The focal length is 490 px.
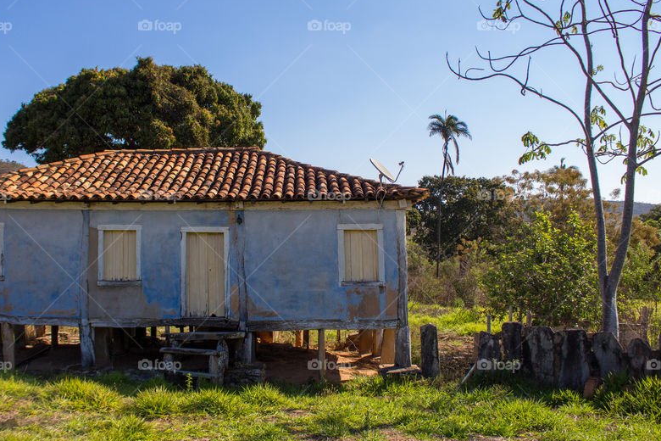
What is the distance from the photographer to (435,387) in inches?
347

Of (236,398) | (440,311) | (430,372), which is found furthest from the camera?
(440,311)

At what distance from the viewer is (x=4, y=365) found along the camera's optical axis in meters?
10.3

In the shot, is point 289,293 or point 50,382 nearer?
point 50,382

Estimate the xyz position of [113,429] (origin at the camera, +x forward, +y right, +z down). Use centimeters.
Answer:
(637, -285, 274)

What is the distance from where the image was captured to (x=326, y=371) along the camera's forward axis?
1106 cm

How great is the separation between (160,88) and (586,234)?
16193mm

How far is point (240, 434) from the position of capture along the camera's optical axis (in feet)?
21.5

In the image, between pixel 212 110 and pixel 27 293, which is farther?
pixel 212 110

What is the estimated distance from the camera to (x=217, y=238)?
10.7 m

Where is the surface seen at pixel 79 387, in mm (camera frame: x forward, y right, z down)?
(7654, -3986, 2638)

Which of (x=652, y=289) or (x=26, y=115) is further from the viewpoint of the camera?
(x=26, y=115)

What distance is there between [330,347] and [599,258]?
7385 mm

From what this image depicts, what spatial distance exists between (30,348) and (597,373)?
1289 centimetres

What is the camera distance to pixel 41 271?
1050 centimetres

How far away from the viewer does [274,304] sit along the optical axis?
10.5 metres

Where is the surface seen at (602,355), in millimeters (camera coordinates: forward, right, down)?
(7942, 4303, 2135)

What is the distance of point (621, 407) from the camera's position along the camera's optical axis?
7.19 m

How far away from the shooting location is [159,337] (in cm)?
1487

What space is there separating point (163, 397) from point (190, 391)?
1.09 metres

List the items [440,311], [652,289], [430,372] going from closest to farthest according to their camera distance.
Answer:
[430,372] → [652,289] → [440,311]

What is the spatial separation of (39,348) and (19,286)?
2.78m

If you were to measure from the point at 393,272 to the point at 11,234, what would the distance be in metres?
8.39
